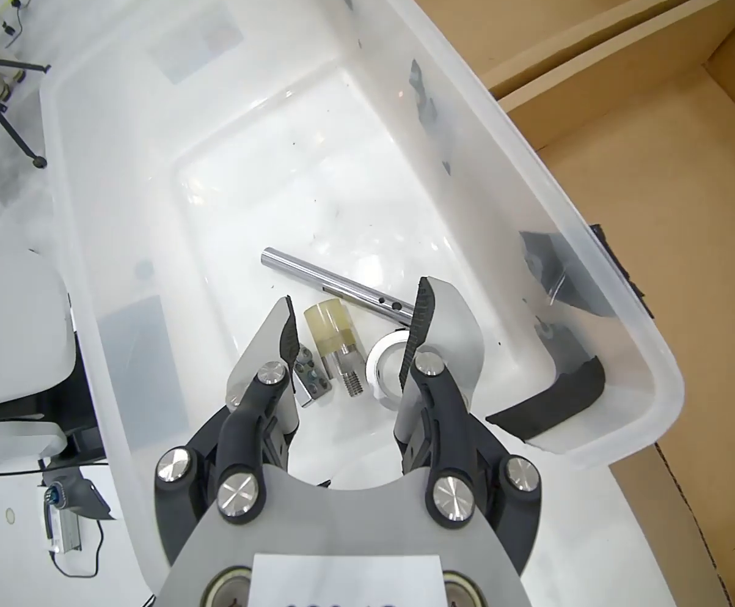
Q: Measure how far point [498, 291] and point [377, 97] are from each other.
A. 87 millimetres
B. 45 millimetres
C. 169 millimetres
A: C
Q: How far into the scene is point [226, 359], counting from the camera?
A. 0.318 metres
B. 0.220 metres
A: B
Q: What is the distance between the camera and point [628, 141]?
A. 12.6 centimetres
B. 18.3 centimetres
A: B
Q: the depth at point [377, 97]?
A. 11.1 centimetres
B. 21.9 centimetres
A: B
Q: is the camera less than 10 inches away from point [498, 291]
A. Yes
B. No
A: A
